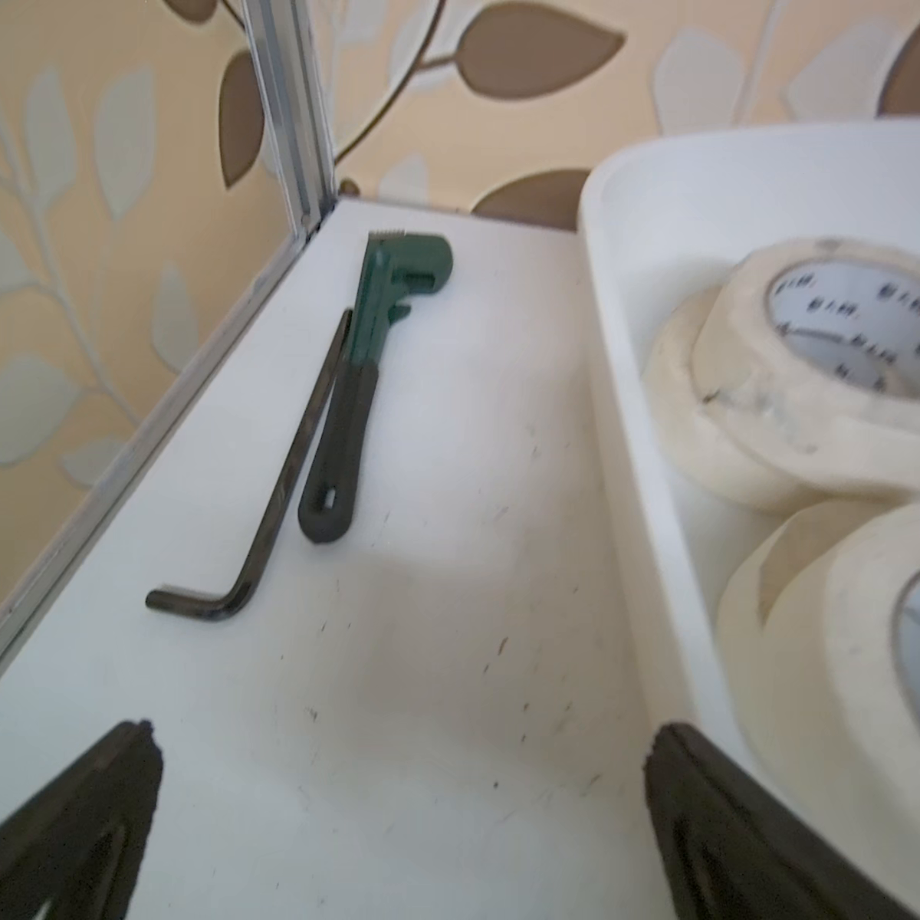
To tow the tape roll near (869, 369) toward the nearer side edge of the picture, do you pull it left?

no

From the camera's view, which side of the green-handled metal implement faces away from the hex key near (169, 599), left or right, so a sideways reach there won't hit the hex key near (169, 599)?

right

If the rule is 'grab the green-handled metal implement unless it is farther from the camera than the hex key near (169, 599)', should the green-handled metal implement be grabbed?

no

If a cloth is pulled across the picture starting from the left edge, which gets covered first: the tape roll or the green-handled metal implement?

the green-handled metal implement

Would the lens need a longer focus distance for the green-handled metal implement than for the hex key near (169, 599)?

yes

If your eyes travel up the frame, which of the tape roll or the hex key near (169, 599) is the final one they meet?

the tape roll

